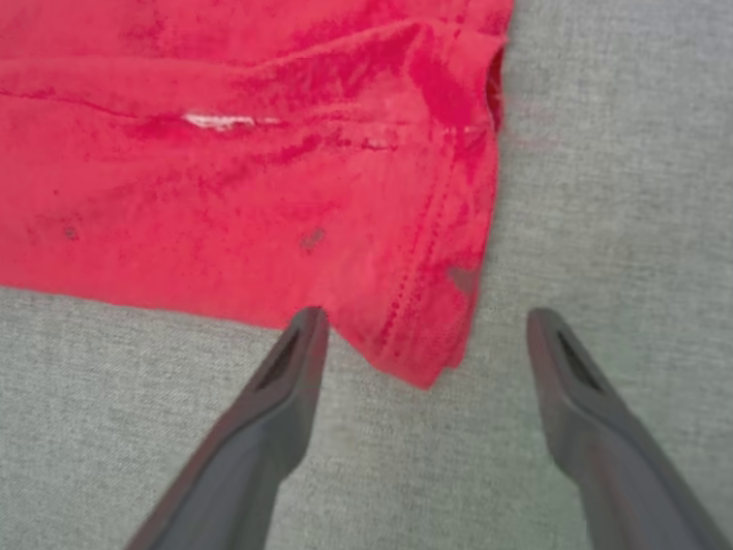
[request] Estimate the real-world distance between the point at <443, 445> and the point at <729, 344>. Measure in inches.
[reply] ~3.3 inches.
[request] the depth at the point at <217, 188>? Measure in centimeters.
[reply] ~15.0 centimeters.
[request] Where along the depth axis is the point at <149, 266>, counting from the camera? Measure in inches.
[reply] ~6.1 inches.
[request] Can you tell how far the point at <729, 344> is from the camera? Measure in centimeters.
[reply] ~12.6 centimeters.
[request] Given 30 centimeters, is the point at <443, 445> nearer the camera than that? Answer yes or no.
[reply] Yes.
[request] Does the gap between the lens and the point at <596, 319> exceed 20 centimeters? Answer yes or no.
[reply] No.
